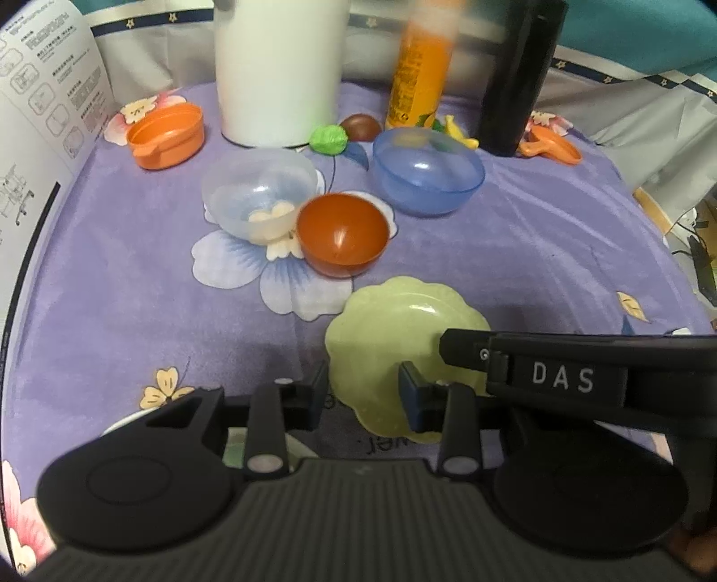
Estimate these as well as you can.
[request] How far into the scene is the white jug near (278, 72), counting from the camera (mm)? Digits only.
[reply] 261
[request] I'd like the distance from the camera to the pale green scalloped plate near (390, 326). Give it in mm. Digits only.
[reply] 173
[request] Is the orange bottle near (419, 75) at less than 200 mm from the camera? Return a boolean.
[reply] false
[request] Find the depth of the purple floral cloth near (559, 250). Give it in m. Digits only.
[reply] 0.291
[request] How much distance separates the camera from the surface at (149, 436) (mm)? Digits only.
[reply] 61
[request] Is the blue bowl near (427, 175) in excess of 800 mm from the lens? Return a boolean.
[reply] false
